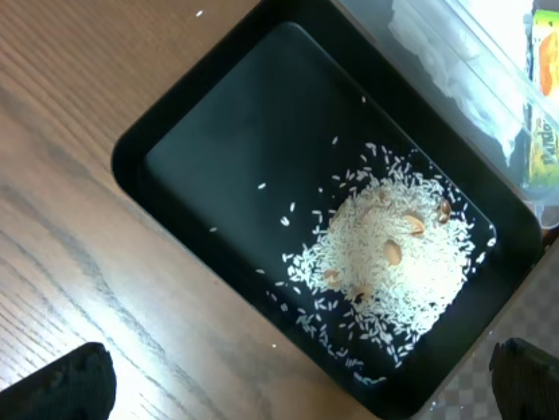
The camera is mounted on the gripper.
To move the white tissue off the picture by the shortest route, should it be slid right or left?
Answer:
Right
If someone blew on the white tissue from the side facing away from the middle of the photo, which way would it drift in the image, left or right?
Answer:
Left
